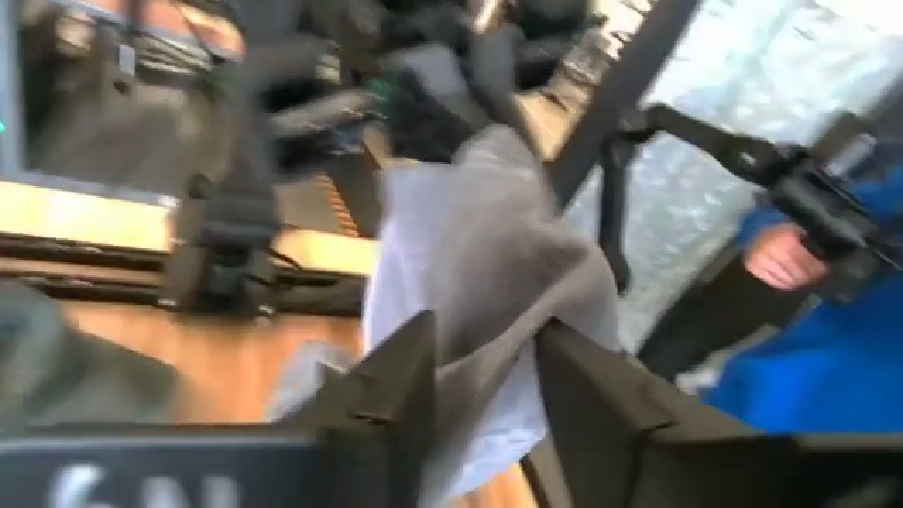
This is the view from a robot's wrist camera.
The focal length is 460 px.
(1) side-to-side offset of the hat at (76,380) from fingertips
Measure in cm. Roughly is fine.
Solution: left by 33 cm
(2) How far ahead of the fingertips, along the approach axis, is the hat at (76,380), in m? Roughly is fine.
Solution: roughly 0.23 m
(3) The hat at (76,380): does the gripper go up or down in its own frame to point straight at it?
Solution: down
